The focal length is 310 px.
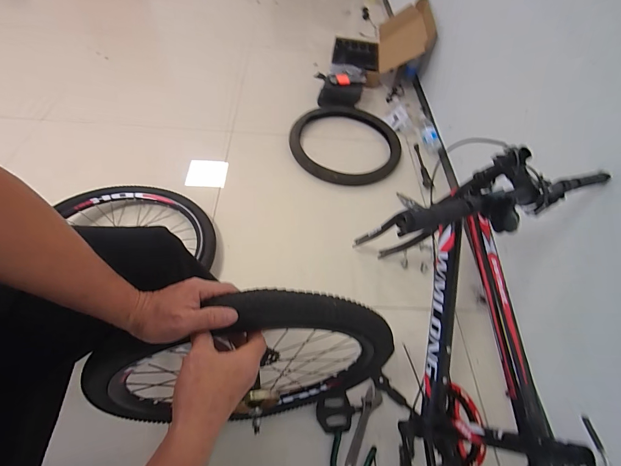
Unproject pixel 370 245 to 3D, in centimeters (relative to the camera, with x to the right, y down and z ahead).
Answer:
(20.1, 4.1, 104.3)

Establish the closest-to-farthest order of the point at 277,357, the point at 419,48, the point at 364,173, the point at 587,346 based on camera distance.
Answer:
the point at 277,357 → the point at 587,346 → the point at 364,173 → the point at 419,48

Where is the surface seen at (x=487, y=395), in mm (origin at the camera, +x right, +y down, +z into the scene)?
(474, 437, 835)

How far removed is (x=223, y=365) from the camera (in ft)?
1.063

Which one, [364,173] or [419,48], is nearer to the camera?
[364,173]

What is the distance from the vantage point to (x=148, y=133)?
1.367 m

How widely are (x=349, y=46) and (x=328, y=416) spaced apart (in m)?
1.765

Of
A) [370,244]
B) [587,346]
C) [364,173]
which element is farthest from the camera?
[364,173]

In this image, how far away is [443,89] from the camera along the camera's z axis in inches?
62.73

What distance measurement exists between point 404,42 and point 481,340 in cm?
135.8

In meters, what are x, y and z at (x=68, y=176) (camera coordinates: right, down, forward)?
(-1.091, -0.254, 1.408)

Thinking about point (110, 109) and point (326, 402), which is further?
point (110, 109)

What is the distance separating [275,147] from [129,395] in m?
1.031

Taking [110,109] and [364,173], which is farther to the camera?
[110,109]

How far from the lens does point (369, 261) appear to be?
1.031 meters

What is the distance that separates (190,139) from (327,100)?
0.648 meters

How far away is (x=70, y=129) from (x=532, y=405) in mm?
1810

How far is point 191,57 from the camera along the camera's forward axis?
2.199m

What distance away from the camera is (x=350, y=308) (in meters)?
0.465

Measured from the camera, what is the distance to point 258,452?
0.721 metres

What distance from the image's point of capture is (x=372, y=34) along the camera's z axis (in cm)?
203.1

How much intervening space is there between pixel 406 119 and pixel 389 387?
3.636 feet

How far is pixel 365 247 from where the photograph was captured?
104.5cm
